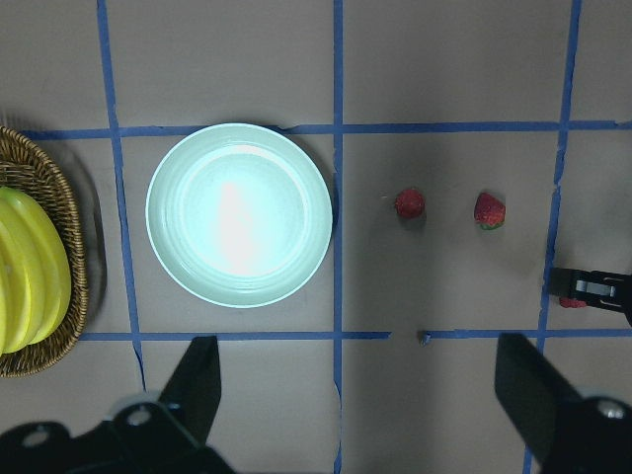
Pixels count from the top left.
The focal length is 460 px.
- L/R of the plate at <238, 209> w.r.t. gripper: Left.
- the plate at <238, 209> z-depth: 0.500 meters.
